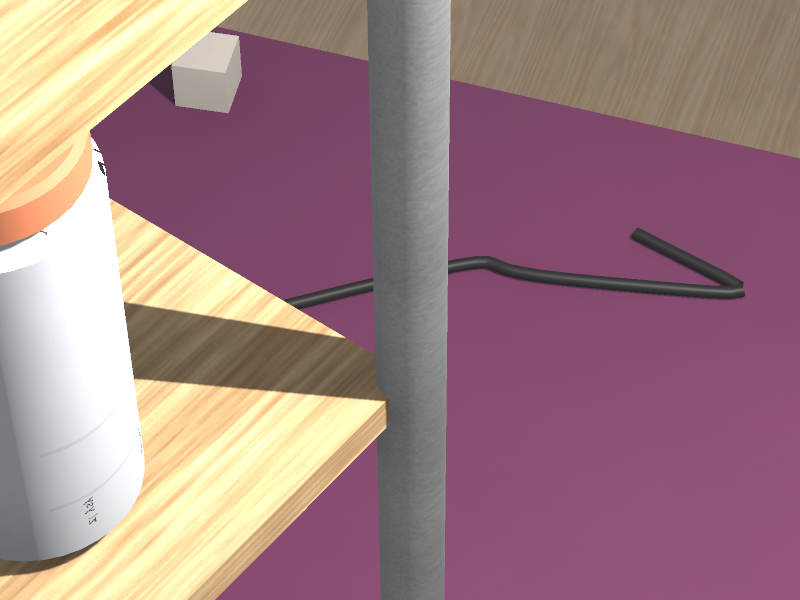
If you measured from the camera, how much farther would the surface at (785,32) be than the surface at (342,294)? about 1395 millimetres
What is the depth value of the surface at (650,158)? about 1116 millimetres
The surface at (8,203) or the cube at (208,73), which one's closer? the surface at (8,203)
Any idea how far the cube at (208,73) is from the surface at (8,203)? about 527 millimetres
